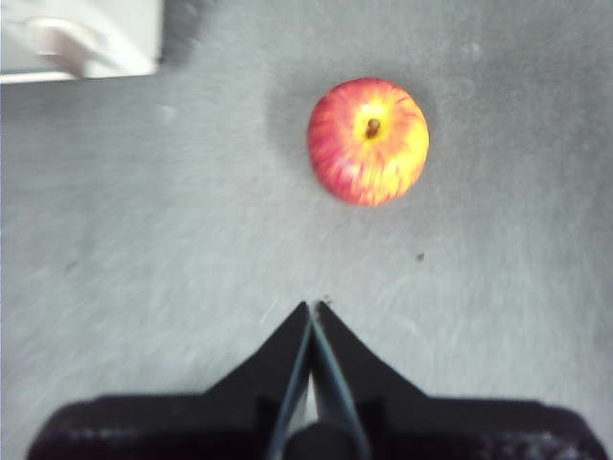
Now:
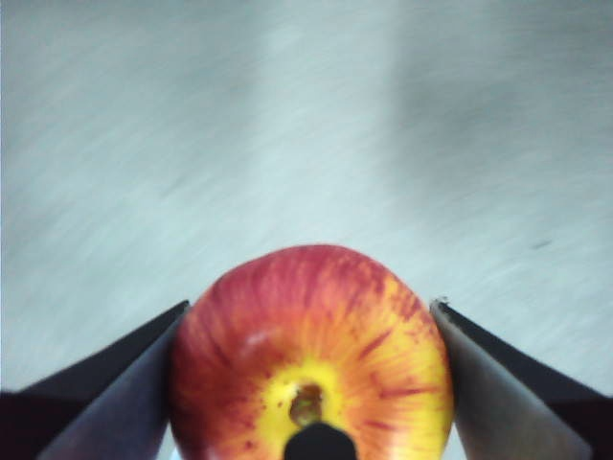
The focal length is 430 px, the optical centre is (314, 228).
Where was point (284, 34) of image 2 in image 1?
[154, 115]
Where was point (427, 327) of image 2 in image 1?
moved
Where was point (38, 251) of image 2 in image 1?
out of view
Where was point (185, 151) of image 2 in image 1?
[73, 233]
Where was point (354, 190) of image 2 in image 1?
[238, 239]
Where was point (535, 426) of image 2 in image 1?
on the gripper
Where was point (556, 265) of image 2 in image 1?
[433, 274]
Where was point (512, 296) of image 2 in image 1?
[402, 312]
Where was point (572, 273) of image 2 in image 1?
[450, 278]
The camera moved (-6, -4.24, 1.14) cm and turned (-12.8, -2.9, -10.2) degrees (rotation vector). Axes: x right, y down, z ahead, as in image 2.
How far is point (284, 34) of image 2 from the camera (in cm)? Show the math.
Match in image 1: (154, 115)
Lens distortion: small
Without the rotation = (154, 115) rotated by (12.8, 2.9, 10.2) degrees = (197, -21)
Disparity in x = 197 - 284 = -87 px
Pixels from centre = 197 - 314 = -117 px
Depth = (focal length * move right - pixels from centre * move ahead) / disparity = (430 * (-6) - (-117) * 1.14) / (-87) = (-2580 - (-133.38)) / (-87) = -2446.62 / (-87) = 28.1 cm
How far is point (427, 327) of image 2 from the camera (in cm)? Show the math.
Match in image 1: it moved, so can't triangulate
Estimated depth ≈ 10.3 cm
